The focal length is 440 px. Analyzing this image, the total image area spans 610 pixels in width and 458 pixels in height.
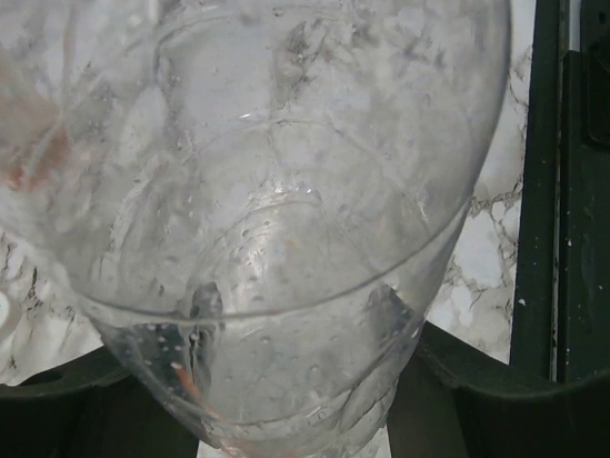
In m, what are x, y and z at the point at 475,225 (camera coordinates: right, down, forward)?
(0.124, -0.003, 0.315)

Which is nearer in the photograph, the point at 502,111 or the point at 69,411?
the point at 69,411

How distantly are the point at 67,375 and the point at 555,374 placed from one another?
0.978ft

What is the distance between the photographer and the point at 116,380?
0.074 meters

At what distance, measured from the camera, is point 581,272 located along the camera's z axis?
12.13 inches

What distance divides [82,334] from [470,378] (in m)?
0.248

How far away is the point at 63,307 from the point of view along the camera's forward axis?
0.263 meters

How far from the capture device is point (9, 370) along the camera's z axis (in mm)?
245

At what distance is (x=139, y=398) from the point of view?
8.0cm

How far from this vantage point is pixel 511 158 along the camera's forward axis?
0.344 meters

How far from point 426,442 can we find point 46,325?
0.252 meters

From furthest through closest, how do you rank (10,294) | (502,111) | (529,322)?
(502,111), (529,322), (10,294)

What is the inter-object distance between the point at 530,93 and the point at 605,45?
8.0 centimetres

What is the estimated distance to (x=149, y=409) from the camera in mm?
86

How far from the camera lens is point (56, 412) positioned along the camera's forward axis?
0.181 feet

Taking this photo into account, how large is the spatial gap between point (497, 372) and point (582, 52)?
439mm

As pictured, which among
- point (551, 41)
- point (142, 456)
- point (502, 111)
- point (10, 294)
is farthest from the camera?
point (551, 41)

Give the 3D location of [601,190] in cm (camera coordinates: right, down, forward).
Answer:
(23.7, -3.1, 34.1)

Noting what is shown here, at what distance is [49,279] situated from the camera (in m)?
0.270

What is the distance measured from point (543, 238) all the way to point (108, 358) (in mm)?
323

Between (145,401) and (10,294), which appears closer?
(145,401)

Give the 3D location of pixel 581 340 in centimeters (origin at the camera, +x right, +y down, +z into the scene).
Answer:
(18.8, 7.6, 28.6)

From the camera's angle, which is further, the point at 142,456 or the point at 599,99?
the point at 599,99
